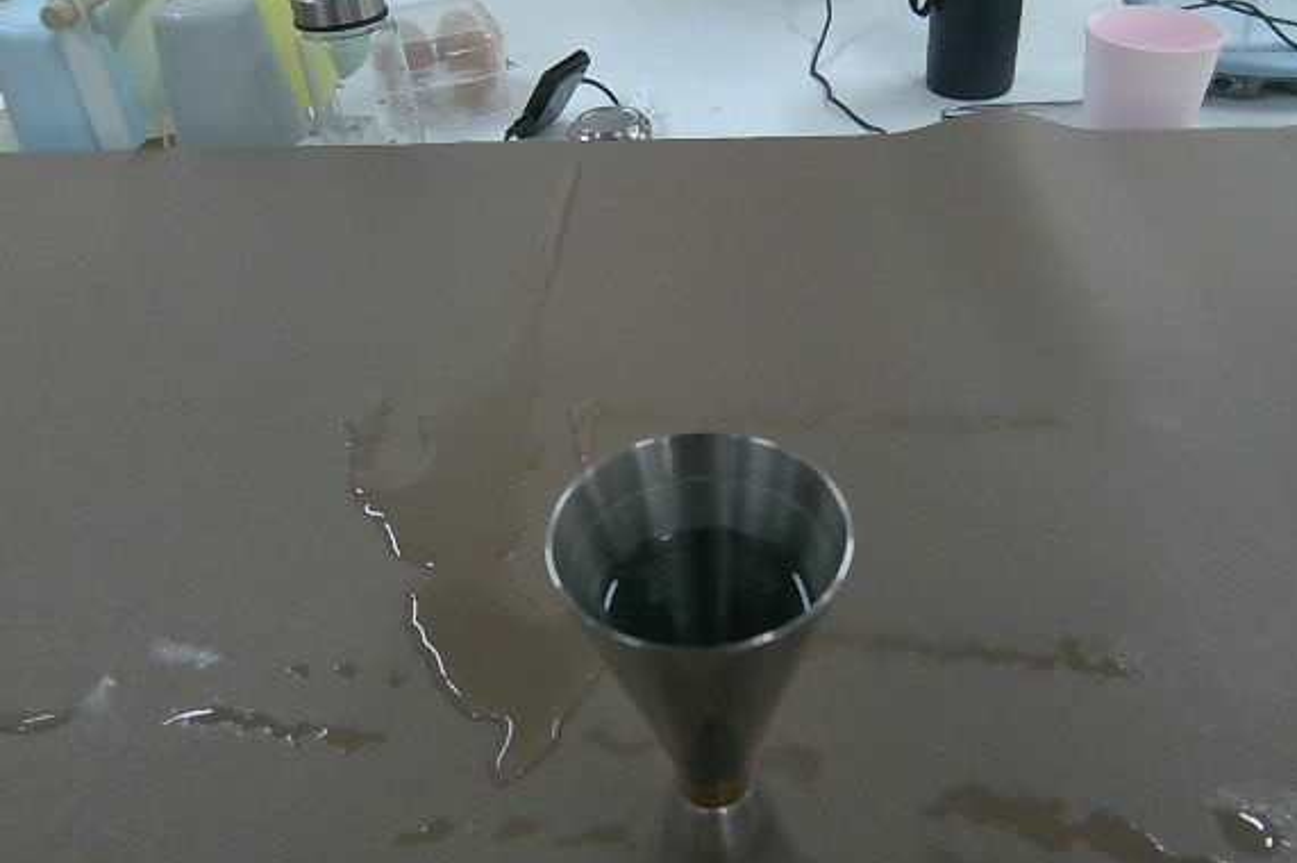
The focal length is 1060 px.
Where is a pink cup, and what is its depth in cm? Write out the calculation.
Location: (1148, 55)
Endpoints: (1086, 65), (1211, 71)
Span in pixels = √((1211 - 1086)² + (71 - 65)²) = 125 px
Actual span ≈ 6.7 cm
Depth = focal length · actual span / span in pixels = 1060 · 6.7 / 125 = 56.8 cm
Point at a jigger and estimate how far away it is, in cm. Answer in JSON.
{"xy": [698, 550], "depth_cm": 18.5}
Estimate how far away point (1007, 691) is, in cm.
27.6
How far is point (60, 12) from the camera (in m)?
0.570
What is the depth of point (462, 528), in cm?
33.5
